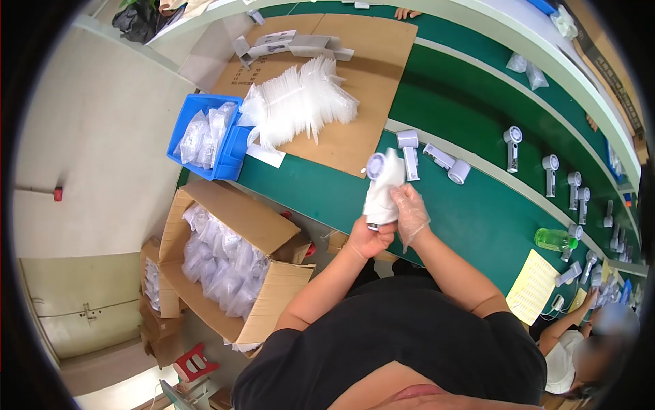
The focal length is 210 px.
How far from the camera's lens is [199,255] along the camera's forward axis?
0.781 metres

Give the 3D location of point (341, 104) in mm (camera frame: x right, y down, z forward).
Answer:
(21, -286, 521)

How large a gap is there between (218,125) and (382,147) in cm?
51.2

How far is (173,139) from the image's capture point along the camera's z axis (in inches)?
26.65

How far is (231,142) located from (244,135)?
0.067 m

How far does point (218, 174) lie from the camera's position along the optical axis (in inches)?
25.01

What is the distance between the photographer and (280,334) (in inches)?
12.90

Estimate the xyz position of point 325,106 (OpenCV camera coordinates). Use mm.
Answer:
(-24, -293, 543)

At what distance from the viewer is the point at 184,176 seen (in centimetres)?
154.0

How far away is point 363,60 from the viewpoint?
0.629 m

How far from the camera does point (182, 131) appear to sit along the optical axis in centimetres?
67.8

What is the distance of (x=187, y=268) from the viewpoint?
0.747 meters

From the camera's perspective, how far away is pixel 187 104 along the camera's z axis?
65.2 cm

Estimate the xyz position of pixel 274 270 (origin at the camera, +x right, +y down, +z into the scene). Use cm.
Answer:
(-17.1, 17.1, 57.4)
